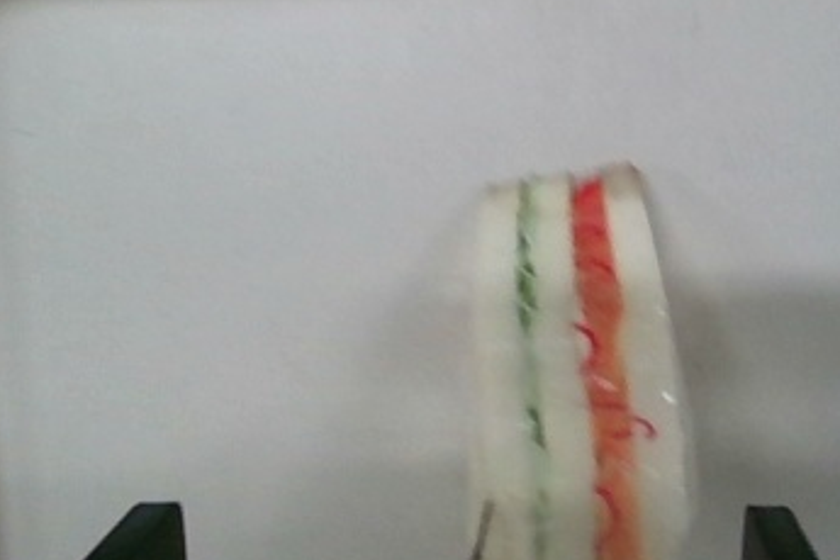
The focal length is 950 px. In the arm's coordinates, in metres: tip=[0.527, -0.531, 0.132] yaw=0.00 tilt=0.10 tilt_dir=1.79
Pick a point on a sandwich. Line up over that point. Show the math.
Sandwich: at (578, 446)
Spot straight below the gripper: (499, 403)
Error right in the image ≈ 0.019 m
Error up in the image ≈ -0.009 m
Image right, in the arm's axes = (cos(yaw), sin(yaw)) = (cos(0.00), sin(0.00)) = (1.000, 0.000)
Image up, in the arm's axes = (-sin(yaw), cos(yaw)) = (0.000, 1.000)
Move = error right × image right + error up × image up = 0.019 × (1.000, 0.000) + (-0.009) × (0.000, 1.000) = (0.019, -0.009) m
Goal = tip + move = (0.527, -0.531) + (0.019, -0.009) = (0.546, -0.540) m
Distance to move = √(0.019² + (-0.009)²) = 0.021 m
Lined up before the move (within 0.02 m)? 0.021 ≥ 0.02, so no
